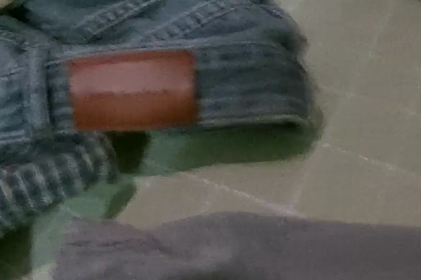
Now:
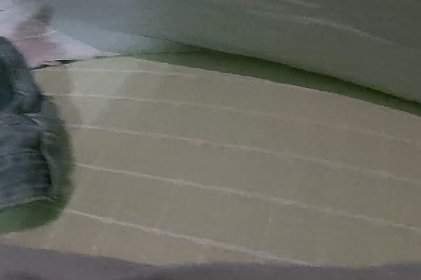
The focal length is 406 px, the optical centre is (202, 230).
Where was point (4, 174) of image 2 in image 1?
[244, 73]
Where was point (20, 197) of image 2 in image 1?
[267, 111]
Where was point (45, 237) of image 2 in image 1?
[294, 178]
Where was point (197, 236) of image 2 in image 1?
out of view
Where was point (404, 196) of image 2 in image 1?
out of view
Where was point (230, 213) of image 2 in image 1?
out of view
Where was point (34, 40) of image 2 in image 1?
out of view
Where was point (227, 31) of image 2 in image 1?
out of view
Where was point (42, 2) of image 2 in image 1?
out of view
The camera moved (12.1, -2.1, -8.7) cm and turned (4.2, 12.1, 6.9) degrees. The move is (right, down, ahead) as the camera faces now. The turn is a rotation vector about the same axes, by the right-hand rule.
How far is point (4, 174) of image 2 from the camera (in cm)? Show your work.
In image 1: (244, 73)
Lens distortion: too large to triangulate
Depth by eye ≈ 27.7 cm
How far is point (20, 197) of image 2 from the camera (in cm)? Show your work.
In image 1: (267, 111)
Lens distortion: too large to triangulate
Depth by eye ≈ 28.3 cm
